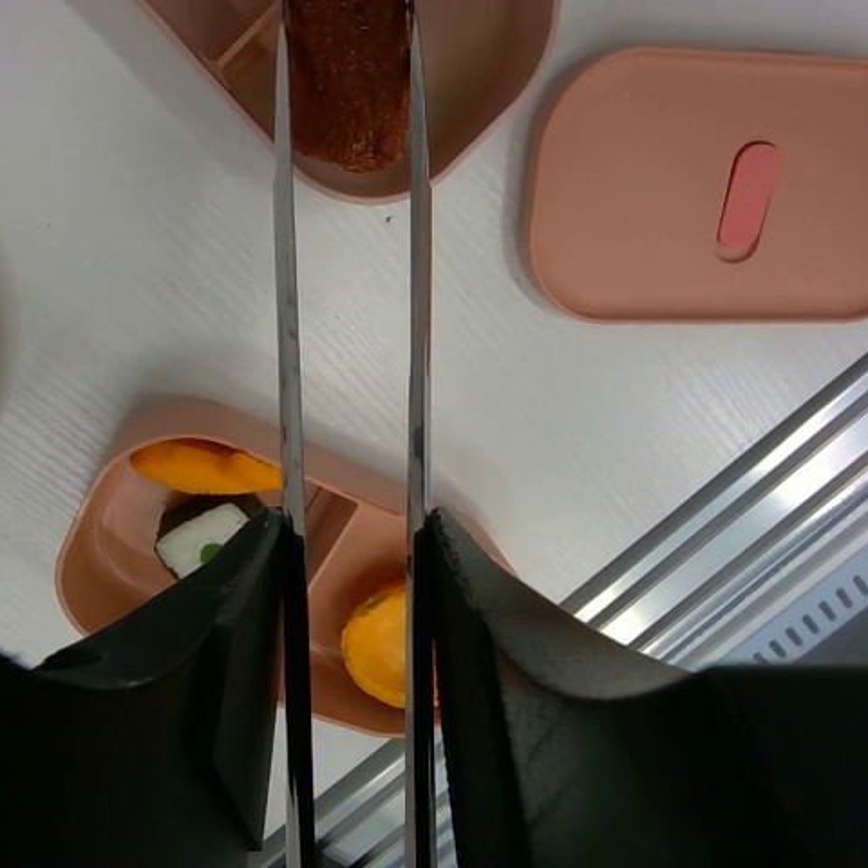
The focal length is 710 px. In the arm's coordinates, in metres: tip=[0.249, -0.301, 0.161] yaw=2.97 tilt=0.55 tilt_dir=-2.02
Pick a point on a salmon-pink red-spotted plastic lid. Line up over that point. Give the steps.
Salmon-pink red-spotted plastic lid: at (715, 185)
Going straight down, the gripper lands at: (299, 361)
Error right in the picture ~ 0.167 m
Error up in the picture ~ 0.066 m
Picture right, in the arm's axes = (cos(yaw), sin(yaw)) = (cos(2.97), sin(2.97)) = (-0.985, 0.171)
Picture up, in the arm's axes = (-sin(yaw), cos(yaw)) = (-0.171, -0.985)
Move = error right * picture right + error up * picture up = 0.167 * (-0.985, 0.171) + 0.066 * (-0.171, -0.985) = (-0.176, -0.036) m
New position = tip + move = (0.249, -0.301) + (-0.176, -0.036) = (0.073, -0.337) m
Length of the move = sqrt((-0.176)**2 + (-0.036)**2) = 0.180 m
Lined up before the move (within 0.02 m)? 0.180 >= 0.02, so no
